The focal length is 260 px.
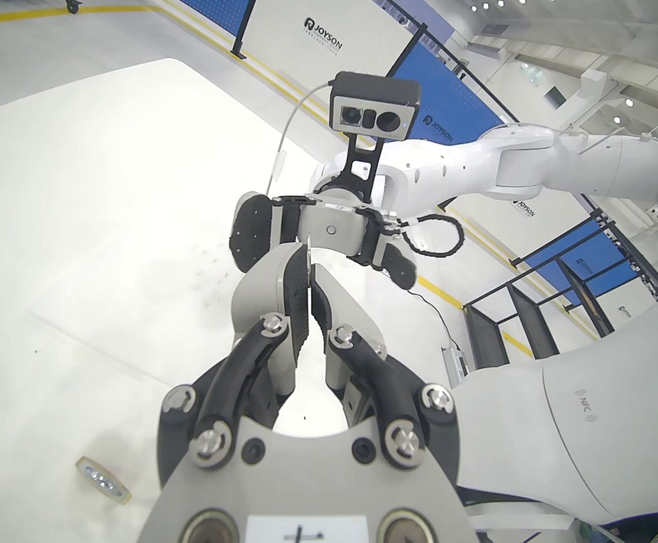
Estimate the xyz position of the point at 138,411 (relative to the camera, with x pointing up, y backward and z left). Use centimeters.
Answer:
(-12.4, -21.6, 16.8)

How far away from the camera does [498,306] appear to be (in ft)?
8.61

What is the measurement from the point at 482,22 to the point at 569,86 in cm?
244.6

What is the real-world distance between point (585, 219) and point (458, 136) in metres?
1.88

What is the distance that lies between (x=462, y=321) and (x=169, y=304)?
2292 mm

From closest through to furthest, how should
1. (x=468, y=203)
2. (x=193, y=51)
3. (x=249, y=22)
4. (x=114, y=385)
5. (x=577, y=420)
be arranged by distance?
(x=114, y=385)
(x=577, y=420)
(x=193, y=51)
(x=249, y=22)
(x=468, y=203)

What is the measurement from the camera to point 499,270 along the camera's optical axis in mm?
3474

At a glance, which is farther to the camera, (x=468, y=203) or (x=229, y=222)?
(x=468, y=203)

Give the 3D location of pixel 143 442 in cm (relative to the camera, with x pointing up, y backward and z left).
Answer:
(-14.6, -20.7, 15.8)

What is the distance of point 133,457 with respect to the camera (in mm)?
198

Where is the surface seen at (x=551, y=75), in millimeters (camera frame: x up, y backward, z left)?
(3024, -3829, -3456)

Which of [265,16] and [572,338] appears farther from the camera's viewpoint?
[572,338]

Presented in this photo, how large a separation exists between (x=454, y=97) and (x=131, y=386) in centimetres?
326.0

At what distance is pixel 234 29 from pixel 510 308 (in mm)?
3905

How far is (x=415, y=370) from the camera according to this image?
60.17 inches

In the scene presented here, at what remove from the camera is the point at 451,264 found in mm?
2622

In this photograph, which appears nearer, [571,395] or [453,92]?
[571,395]

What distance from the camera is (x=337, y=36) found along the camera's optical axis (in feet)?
7.49

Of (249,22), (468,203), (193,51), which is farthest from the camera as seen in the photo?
(468,203)

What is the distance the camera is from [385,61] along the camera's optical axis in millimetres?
2382

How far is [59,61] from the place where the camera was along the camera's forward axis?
1.19m

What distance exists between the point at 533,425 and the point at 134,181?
0.63 m

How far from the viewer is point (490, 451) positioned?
0.36 meters
